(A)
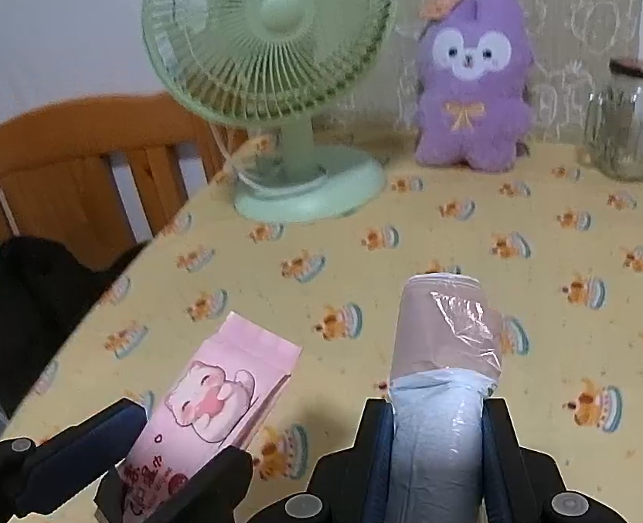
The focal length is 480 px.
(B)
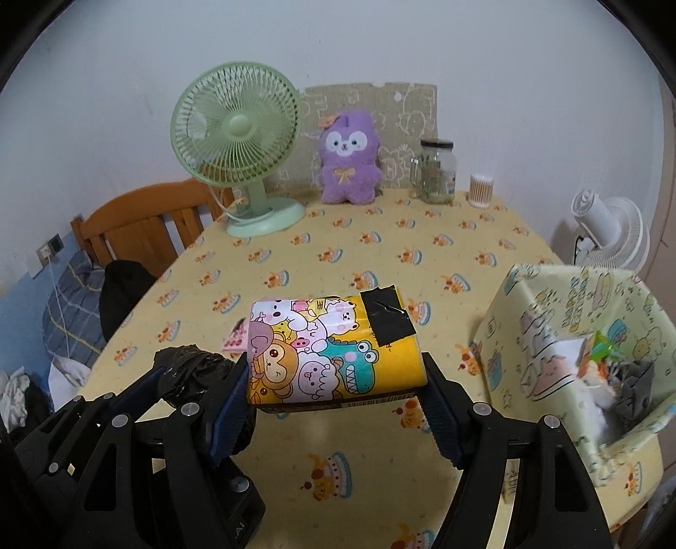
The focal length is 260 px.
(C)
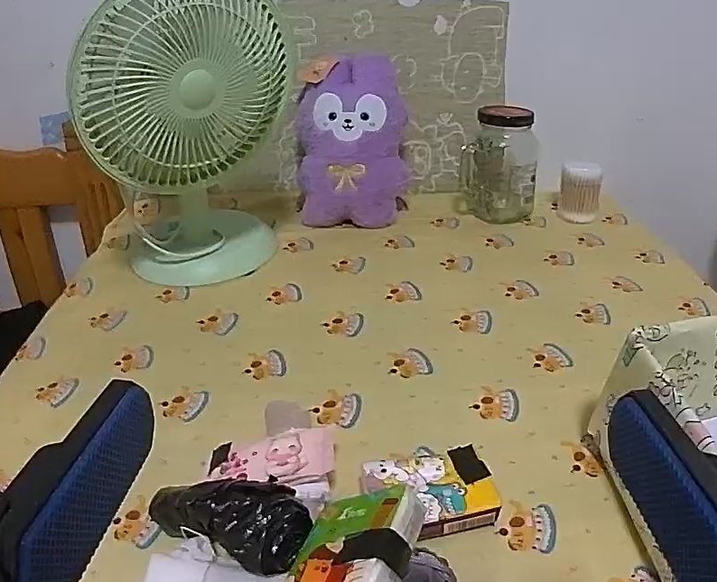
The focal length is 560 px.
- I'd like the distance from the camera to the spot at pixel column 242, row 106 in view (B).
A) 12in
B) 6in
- A)
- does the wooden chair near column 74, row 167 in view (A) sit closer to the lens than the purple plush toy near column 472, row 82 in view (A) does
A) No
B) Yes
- A)
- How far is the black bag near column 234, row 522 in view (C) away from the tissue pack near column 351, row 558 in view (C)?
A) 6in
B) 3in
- B)
